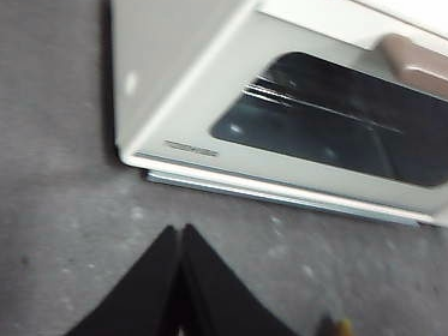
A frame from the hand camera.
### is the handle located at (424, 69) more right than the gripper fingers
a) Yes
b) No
a

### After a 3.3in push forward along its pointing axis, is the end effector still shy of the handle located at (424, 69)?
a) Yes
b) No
a

